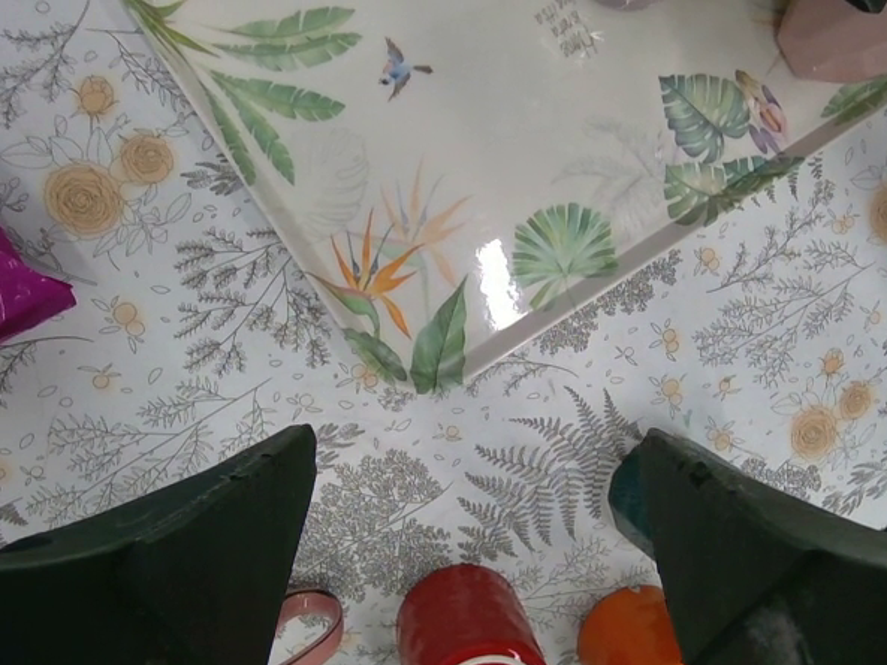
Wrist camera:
Q: In a top-to-bottom list of what's in the photo, would the orange mug at x=630, y=656 be placed after the purple packet at x=35, y=298?
A. yes B. no
A: A. yes
Q: When the orange mug at x=630, y=656 is dragged toward the photo's centre, which side of it leads, right or left?
A. right B. left
A: B. left
Q: If the wrist camera were aimed at the red mug at x=470, y=656, which way should it pan to aim at the orange mug at x=630, y=656, left or right?
A. right B. left
A: A. right
Q: After a left-right mirror of this image, would the purple packet at x=35, y=298 sit in the right or left half?
A. left B. right
A: B. right
Q: If the screen darkens row by row starting at the bottom, which of the purple packet at x=35, y=298 or the red mug at x=470, y=656 goes dark first?
A. the red mug B. the purple packet
A: A. the red mug
Q: If the red mug at x=470, y=656 and the purple packet at x=35, y=298 swapped places, would the red mug at x=470, y=656 end up farther right in the picture?
A. yes B. no
A: B. no
